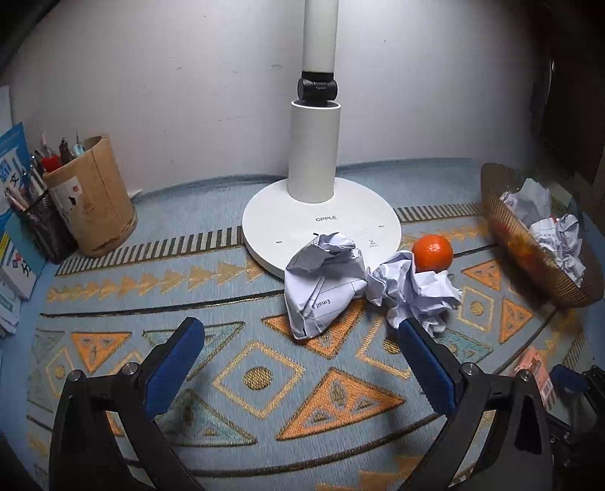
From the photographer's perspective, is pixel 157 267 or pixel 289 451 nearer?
pixel 289 451

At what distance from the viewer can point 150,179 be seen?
25.2cm

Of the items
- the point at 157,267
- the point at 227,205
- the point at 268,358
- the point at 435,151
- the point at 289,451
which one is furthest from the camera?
the point at 435,151

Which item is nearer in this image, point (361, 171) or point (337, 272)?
point (337, 272)

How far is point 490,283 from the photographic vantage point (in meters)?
0.188

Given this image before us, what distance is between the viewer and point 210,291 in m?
0.182

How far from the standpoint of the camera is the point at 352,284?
0.152m

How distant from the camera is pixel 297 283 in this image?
0.493ft

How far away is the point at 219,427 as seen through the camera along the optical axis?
0.110m

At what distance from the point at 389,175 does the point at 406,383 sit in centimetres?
28.0

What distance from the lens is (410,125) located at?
26.9 cm

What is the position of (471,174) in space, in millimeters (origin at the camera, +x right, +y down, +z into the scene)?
(323, -147, 332)

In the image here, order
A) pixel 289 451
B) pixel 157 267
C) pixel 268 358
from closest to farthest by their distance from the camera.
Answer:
pixel 289 451 < pixel 268 358 < pixel 157 267

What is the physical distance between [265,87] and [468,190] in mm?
357

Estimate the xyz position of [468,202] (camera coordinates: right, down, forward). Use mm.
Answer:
(271, -81, 295)

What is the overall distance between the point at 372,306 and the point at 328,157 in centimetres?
14.0

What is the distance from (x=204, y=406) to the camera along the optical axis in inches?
4.67

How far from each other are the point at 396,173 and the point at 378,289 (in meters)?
0.242

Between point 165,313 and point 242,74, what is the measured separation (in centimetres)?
25.0

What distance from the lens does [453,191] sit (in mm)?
308

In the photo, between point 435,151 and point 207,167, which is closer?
point 207,167

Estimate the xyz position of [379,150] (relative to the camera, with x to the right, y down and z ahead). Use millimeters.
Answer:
(112, -145, 294)

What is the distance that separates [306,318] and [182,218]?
0.638ft
